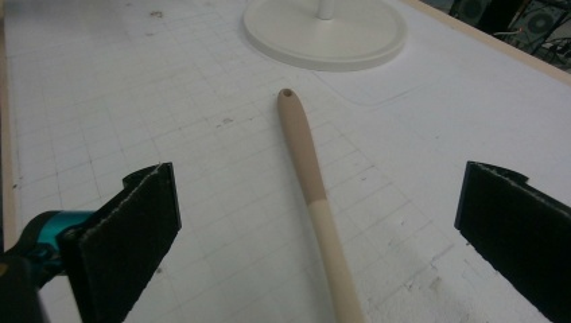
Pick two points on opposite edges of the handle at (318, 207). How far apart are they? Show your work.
Actual size ≈ 1.5 cm
Opposite edges: (308, 210), (329, 204)
Size in pixels = √((329 − 308)² + (210 − 204)²) = 22 px
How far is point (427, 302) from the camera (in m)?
0.169
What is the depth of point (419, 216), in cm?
20.7
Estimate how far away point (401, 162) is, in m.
0.238
